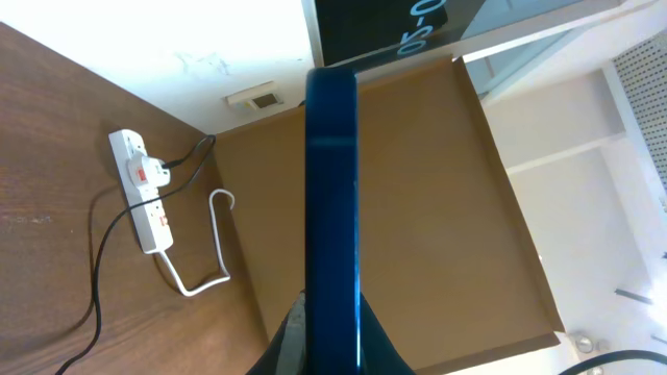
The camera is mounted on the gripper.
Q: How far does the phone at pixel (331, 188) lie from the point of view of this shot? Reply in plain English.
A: The distance between the lens and the phone at pixel (331, 188) is 6.8 centimeters.
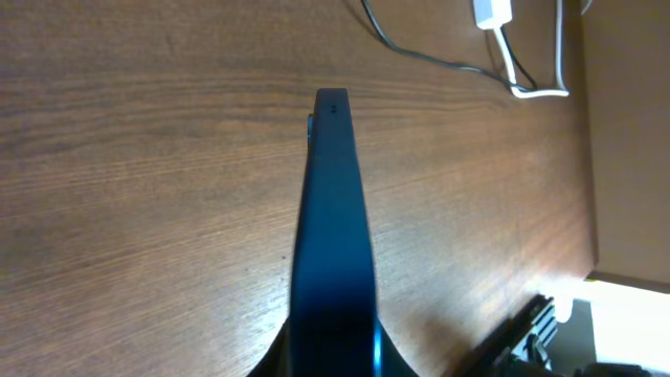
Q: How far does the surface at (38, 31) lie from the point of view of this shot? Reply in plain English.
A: The distance between the lens and the surface at (38, 31) is 17.3 centimeters.
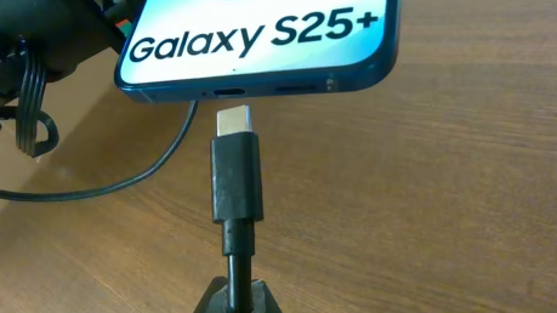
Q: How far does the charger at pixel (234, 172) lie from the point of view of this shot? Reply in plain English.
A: The distance between the lens and the charger at pixel (234, 172) is 9.2 centimeters.
